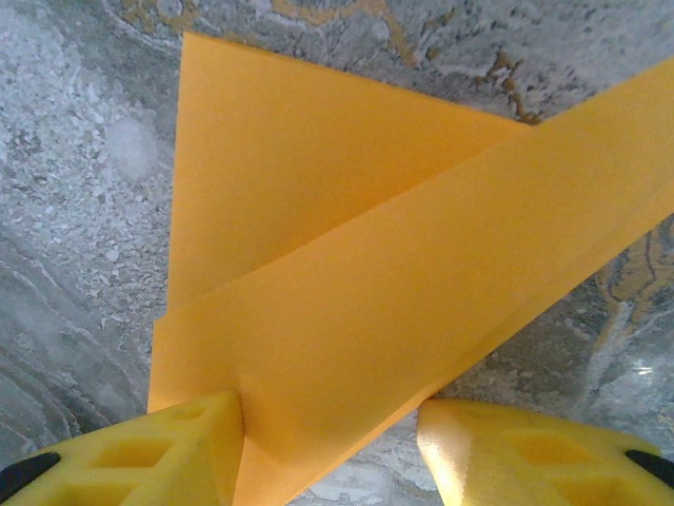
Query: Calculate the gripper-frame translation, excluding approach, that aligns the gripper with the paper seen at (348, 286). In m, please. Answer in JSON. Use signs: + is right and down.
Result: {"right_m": 0.001, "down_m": -0.033}
